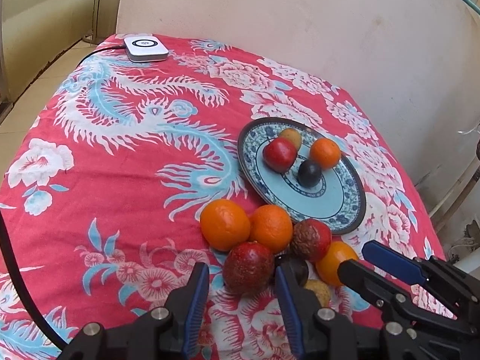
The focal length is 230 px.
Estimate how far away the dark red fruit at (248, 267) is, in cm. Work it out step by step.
Real span ≈ 3.1 cm
Endpoints: (248, 242), (248, 294)
Span in pixels = 294 − 242 = 52 px
Distance = focal length × real span ÷ span in pixels = 230 × 3.1 ÷ 52 = 13.7 cm
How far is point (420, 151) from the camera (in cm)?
72.2
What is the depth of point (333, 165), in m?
0.228
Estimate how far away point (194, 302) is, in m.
0.086
